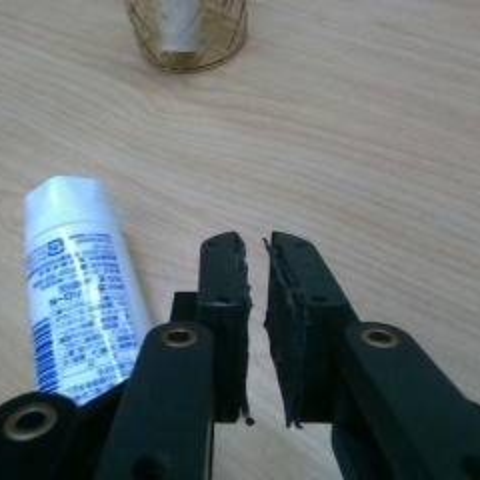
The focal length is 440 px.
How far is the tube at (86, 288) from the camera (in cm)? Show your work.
True size ≈ 3.8 cm
Edge pixels: (28, 294), (136, 284)
Apparent size = √((136 − 28)² + (294 − 284)²) = 108 px
Depth = focal length × true size / apparent size = 440 × 3.8 / 108 = 15.5 cm
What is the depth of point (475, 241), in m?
0.181
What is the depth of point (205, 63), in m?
0.266
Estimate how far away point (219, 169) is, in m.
0.221
